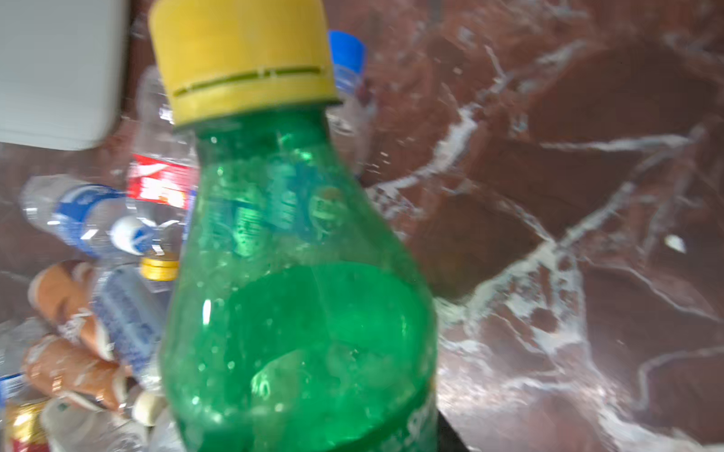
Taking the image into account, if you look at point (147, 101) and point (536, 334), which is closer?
point (536, 334)

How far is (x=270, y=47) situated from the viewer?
0.05 m

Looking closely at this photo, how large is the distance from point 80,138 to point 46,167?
0.16 meters

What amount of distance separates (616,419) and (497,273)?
8.6 centimetres

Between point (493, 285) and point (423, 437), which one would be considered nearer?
point (423, 437)

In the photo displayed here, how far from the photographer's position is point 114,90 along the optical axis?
11.85 inches

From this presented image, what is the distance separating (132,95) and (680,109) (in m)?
0.43

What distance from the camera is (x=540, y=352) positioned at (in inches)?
7.10

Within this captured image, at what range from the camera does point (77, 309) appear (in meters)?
0.26

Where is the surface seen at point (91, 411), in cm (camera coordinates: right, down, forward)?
(-28.1, 18.0, 28.2)

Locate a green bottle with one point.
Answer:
[300,315]

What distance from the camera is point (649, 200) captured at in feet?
0.55

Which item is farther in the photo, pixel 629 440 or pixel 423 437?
pixel 629 440

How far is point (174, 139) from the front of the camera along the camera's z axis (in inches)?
8.57

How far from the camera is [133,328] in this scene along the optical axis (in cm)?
22.6

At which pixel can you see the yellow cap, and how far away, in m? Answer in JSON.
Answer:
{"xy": [241, 42], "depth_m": 0.050}

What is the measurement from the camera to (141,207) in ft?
0.73

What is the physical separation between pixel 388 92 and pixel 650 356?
195 mm

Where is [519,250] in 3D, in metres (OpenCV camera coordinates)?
(0.088, 0.014, 0.185)
